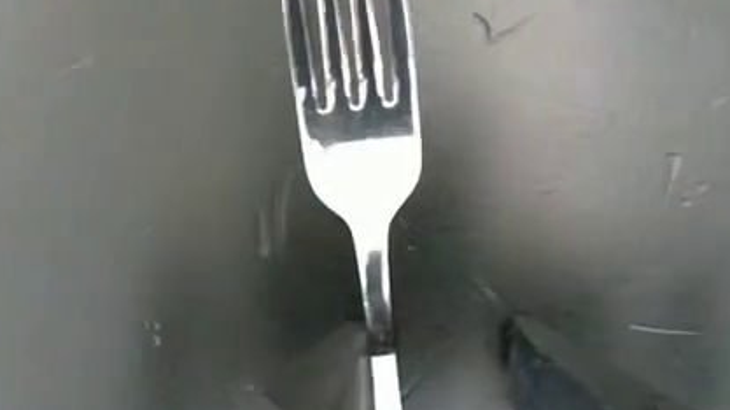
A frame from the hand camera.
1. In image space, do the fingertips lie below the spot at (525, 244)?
Yes.
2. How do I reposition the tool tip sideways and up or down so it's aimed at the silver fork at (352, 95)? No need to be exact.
Left 2 cm; up 5 cm.
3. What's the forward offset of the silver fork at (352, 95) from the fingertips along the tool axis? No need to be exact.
About 1 cm.
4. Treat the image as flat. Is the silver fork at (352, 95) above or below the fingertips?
Above.
